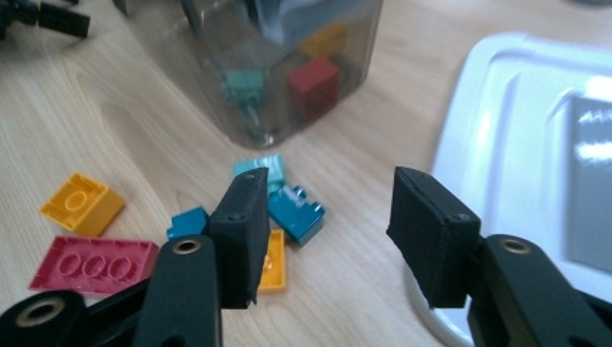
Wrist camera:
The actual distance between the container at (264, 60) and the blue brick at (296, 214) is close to 8.6 centimeters.
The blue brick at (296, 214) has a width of 2.1 centimeters.
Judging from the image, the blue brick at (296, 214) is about 3.6 centimeters long.
